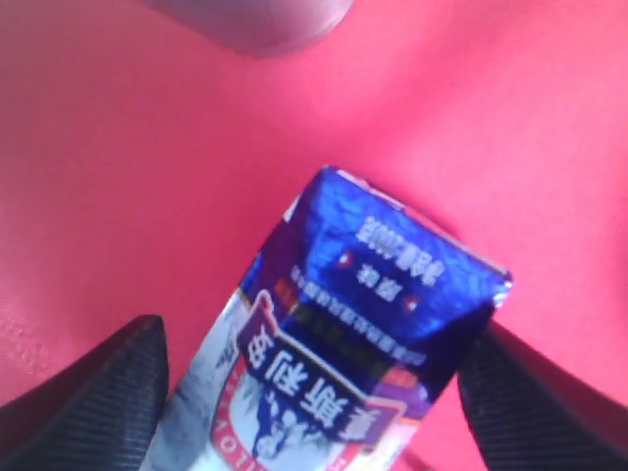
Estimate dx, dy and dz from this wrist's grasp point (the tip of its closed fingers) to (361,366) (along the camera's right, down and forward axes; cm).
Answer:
(1.1, -0.1, -2.0)

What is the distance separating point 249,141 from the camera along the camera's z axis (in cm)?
14.9

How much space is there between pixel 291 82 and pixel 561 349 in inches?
4.23

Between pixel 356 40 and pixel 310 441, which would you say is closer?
pixel 310 441

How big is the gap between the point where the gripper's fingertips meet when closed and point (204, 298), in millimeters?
47

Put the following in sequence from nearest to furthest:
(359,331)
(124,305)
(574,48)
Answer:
(359,331)
(574,48)
(124,305)

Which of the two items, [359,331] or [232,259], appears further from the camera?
[232,259]

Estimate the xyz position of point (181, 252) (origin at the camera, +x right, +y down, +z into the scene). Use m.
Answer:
(-0.042, 0.012, 0.154)

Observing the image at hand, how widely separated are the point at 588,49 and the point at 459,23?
0.034 m

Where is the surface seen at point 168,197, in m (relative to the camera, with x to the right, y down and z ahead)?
(-0.046, -0.006, 0.155)

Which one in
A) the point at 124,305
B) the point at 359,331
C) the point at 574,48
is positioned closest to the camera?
the point at 359,331

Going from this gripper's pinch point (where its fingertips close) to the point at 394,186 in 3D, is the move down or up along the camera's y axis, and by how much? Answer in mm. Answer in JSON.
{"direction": "up", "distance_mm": 40}

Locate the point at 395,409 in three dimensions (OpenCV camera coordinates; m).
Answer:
(0.018, 0.041, 0.104)

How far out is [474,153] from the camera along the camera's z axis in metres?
0.136

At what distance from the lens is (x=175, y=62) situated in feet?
0.503

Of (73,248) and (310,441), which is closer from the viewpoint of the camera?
(310,441)

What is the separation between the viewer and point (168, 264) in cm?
15.5

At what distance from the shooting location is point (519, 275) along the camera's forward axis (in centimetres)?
13.5

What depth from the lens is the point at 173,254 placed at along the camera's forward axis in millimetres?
155

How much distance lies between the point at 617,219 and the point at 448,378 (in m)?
0.066

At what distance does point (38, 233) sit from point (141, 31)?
0.075 metres

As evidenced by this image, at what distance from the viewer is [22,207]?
16.6 centimetres

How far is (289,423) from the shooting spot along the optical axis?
0.102 m

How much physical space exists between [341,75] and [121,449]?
110 mm

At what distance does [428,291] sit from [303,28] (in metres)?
0.079

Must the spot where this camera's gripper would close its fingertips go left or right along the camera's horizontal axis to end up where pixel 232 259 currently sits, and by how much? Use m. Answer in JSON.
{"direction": "left", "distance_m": 0.025}

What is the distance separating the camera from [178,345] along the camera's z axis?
0.509ft
